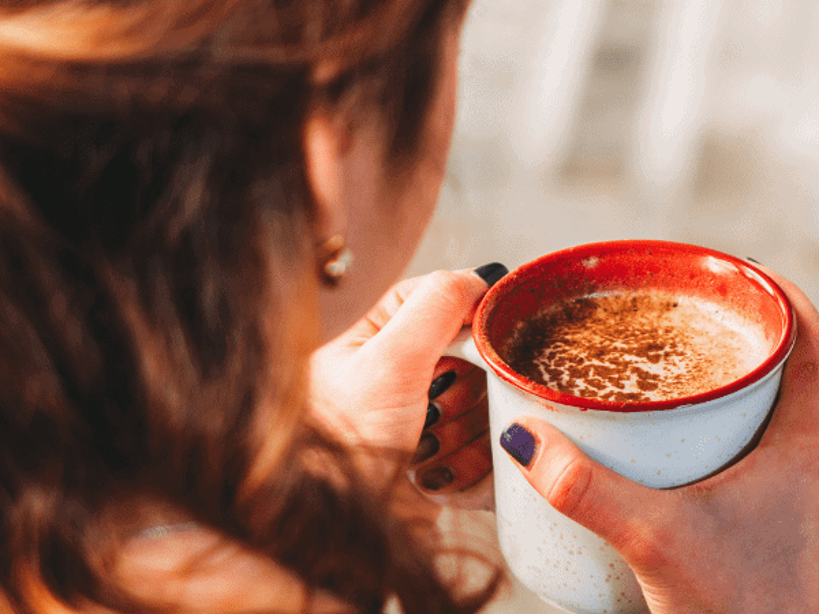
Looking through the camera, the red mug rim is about 11 inches away.
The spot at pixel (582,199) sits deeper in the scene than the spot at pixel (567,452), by 26 inches.
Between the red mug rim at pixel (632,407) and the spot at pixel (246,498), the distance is 5 inches.
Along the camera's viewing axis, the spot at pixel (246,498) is 14 inches out.
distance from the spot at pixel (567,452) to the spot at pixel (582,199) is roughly 26 inches
